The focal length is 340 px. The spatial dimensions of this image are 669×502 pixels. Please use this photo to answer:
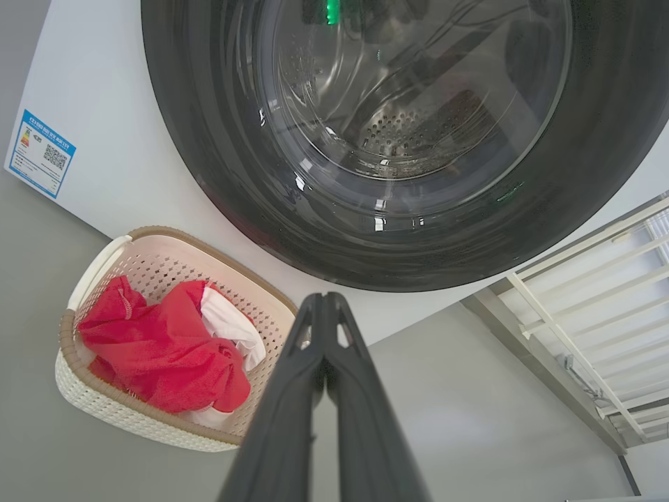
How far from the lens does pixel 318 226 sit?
451 millimetres

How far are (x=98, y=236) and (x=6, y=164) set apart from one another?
139 mm

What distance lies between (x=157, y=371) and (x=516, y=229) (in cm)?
44.7

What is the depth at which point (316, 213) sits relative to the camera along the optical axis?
44.8cm

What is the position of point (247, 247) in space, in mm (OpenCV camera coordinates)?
(-126, -5, 492)

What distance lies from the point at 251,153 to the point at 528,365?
6.502 ft

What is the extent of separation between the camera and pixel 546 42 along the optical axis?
1.056ft

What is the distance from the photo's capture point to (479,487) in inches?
40.34

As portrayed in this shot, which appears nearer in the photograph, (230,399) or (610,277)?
(230,399)

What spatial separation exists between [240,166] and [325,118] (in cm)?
11.6

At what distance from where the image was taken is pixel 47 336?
0.394 meters

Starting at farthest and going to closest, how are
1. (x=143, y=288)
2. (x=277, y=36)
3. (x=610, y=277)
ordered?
(x=610, y=277) > (x=143, y=288) > (x=277, y=36)

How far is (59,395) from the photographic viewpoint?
0.375 m

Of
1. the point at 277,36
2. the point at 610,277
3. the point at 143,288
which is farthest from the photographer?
the point at 610,277

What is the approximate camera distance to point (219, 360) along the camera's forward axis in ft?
1.247

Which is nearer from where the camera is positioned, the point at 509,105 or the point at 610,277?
the point at 509,105

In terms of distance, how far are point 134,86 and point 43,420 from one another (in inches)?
14.92

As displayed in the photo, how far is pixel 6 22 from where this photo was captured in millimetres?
545

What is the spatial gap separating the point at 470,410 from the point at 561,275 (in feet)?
2.576

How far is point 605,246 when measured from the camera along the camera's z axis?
1.421 metres

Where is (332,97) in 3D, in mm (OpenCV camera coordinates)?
(-3, -178, 400)

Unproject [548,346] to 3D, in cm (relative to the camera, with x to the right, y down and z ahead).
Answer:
(116.2, 51.7, 178.6)

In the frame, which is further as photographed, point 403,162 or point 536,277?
point 536,277
